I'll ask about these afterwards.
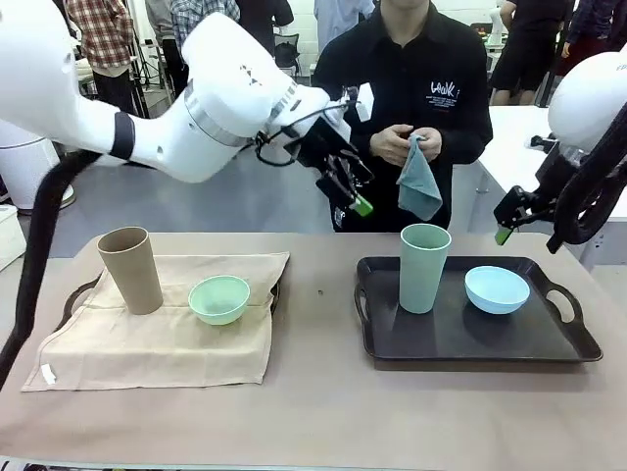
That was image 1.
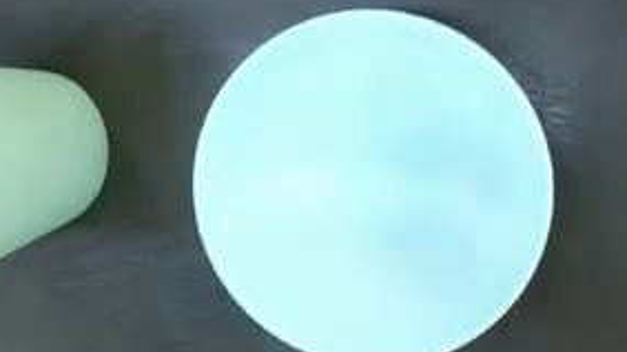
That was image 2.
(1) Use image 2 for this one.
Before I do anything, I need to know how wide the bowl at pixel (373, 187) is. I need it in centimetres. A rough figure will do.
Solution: The real width of the bowl at pixel (373, 187) is roughly 11 centimeters.
